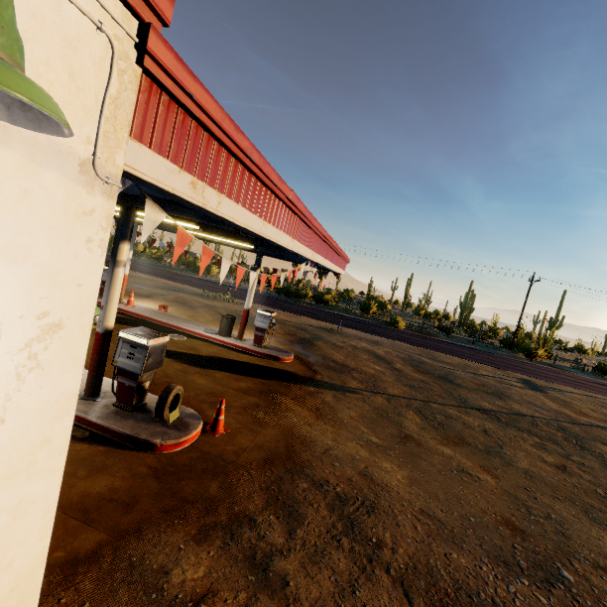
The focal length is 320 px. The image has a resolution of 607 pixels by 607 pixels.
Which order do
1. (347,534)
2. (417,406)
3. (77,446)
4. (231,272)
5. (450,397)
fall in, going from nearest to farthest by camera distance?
(347,534), (77,446), (417,406), (450,397), (231,272)

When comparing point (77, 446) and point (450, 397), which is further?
point (450, 397)

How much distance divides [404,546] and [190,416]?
449cm

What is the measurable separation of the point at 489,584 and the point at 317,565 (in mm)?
2546

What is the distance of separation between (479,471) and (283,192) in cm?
788

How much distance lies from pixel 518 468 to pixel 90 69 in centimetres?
1085

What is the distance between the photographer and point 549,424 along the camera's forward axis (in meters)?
12.1

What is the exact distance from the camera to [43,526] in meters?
2.08

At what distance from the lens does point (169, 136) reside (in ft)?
7.38

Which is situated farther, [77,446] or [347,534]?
[77,446]

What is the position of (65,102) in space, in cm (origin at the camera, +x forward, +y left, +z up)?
(154, 115, 97)

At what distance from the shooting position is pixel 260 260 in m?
13.3

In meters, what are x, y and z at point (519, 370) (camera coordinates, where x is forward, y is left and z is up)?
(21.91, -14.98, -4.64)

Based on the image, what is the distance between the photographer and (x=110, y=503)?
14.3 ft

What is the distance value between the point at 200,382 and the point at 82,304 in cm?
760

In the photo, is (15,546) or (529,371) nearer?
(15,546)

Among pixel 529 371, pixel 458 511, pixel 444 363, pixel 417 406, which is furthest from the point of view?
pixel 529 371

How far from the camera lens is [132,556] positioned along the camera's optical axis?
3733 millimetres

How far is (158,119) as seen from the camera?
2.12 m

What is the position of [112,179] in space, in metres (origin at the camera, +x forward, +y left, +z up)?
(1.89, 1.13, 0.74)

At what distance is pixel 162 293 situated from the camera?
2057 cm

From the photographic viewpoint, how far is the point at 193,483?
5092 mm

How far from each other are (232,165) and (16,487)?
9.54 feet
